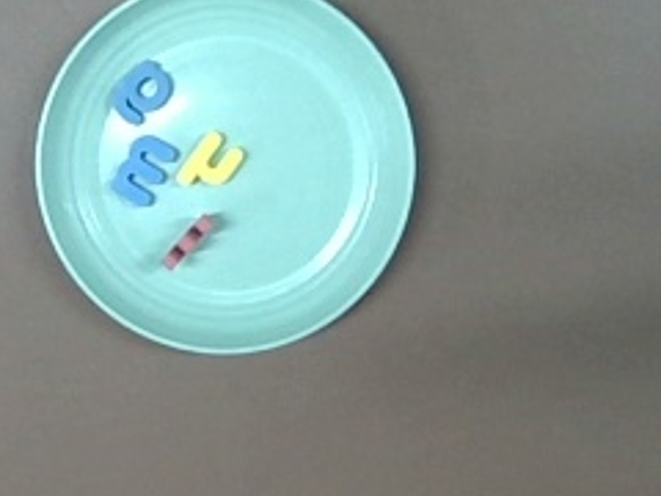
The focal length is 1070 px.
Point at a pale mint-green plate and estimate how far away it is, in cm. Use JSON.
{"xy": [265, 67], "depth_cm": 57.1}
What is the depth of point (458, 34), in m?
0.562
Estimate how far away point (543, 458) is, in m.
0.592
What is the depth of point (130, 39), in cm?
56.9
